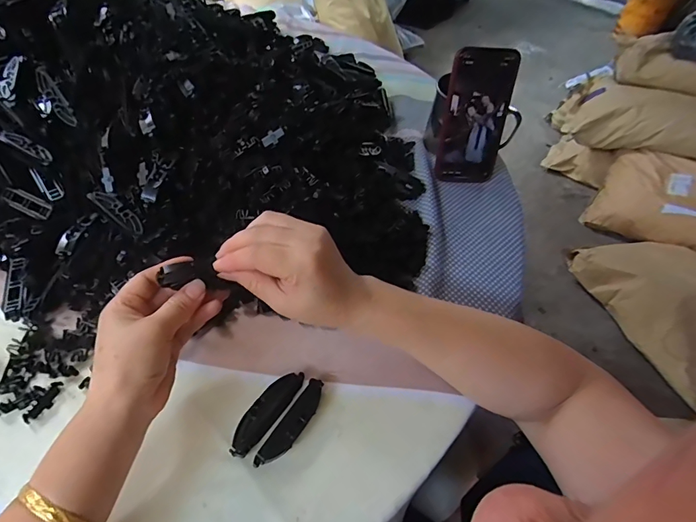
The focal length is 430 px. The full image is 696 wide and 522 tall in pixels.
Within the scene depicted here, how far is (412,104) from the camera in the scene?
26.82 inches

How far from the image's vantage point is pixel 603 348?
1.468 m

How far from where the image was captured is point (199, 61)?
470 mm

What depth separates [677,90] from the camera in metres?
1.836

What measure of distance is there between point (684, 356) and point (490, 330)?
1.367m

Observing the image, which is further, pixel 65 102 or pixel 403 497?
pixel 65 102

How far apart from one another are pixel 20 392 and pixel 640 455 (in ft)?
1.520

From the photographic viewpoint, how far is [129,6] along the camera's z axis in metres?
0.498

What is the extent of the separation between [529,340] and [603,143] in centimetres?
190.2

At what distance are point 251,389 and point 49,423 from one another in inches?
6.31

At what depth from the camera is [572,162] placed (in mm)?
2122

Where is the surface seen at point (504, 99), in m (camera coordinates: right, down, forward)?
(0.191, -0.199, 0.539)

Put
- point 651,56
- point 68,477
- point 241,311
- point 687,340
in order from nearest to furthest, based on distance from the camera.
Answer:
point 68,477
point 241,311
point 687,340
point 651,56

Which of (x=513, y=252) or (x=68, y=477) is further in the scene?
(x=513, y=252)

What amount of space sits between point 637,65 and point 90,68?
2197mm

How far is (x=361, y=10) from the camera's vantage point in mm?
2175

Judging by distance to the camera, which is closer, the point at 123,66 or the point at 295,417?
the point at 295,417

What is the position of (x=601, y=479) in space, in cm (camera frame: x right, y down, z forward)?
(17.7, 15.4, 31.3)

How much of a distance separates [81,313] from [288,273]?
0.225 metres

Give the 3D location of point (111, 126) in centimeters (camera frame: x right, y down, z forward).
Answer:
(-25.4, -14.4, 44.2)

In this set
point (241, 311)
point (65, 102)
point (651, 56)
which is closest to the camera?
point (241, 311)

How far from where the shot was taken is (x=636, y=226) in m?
1.832

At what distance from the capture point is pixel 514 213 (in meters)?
0.560
